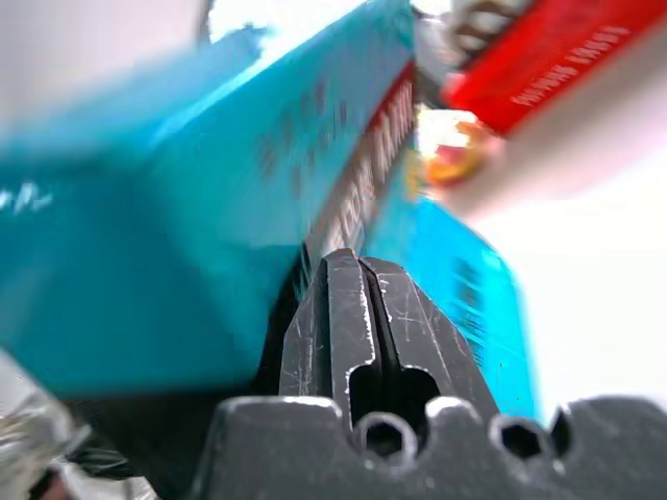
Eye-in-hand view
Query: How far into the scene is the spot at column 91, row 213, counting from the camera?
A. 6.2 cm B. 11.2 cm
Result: A
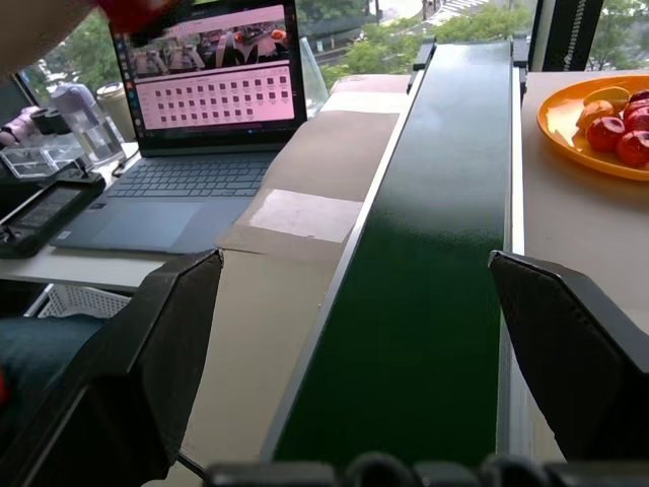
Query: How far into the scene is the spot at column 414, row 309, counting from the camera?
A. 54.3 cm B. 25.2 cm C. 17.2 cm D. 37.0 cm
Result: C
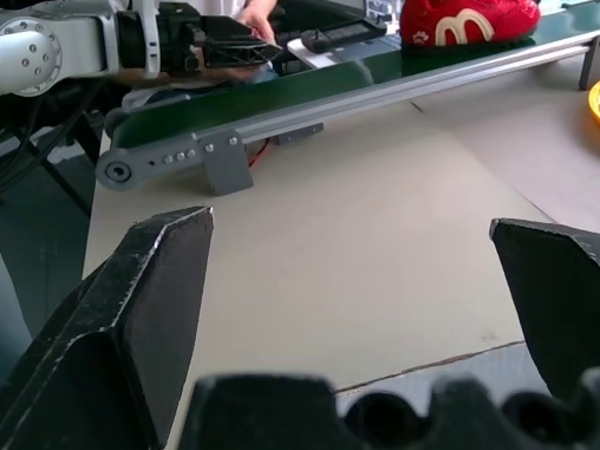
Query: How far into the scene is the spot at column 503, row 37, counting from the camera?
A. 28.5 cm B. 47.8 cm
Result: B
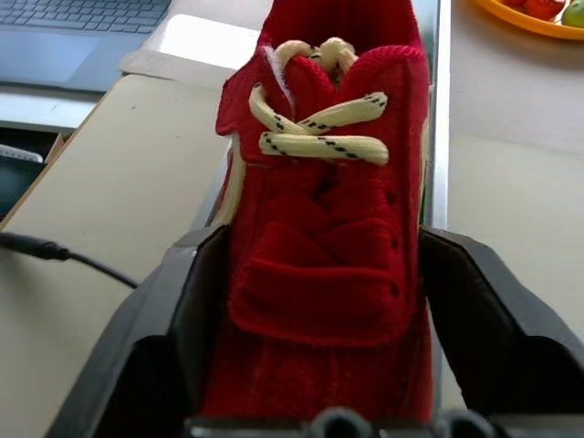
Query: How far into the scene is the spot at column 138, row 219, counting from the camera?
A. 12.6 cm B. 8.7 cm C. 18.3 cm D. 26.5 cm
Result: C
